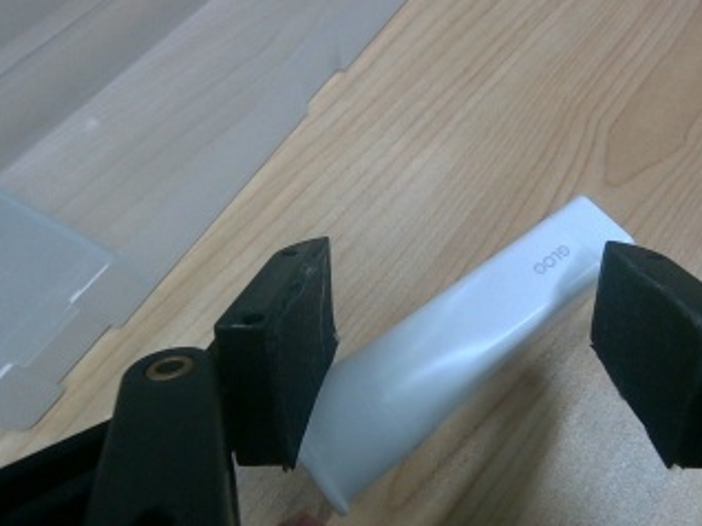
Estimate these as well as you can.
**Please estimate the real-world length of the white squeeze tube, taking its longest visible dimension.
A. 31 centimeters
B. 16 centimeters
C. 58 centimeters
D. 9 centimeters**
D. 9 centimeters

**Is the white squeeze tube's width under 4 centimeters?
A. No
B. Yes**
B. Yes

